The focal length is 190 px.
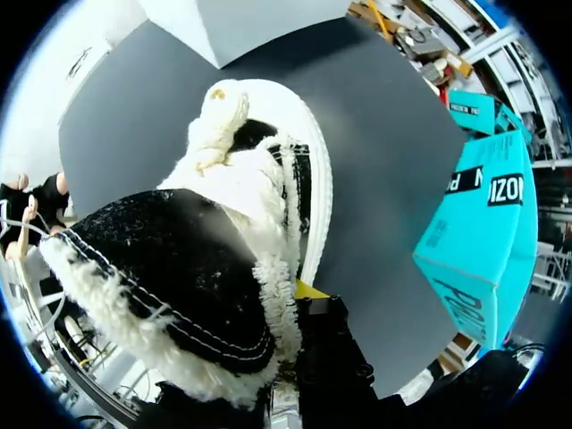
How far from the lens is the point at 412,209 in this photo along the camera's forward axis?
0.770 ft

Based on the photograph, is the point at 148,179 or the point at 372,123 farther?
the point at 372,123

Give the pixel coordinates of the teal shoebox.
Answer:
[483,224]

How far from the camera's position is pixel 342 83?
0.220 metres

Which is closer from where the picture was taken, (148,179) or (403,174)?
(148,179)

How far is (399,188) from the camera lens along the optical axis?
0.232 m

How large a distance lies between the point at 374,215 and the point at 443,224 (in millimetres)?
118

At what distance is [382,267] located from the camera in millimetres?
234

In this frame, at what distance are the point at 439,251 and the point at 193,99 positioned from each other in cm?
39.0

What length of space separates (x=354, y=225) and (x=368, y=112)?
16.3cm

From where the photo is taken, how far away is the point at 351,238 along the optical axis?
0.750ft

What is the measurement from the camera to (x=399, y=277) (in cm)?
23.7

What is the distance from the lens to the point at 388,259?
9.21 inches

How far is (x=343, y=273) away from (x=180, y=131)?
284 mm

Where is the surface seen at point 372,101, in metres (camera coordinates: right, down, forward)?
(0.127, -0.164, 0.225)

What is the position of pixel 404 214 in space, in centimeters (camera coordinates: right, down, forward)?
(16.8, 0.3, 23.4)

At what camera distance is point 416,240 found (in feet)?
0.778
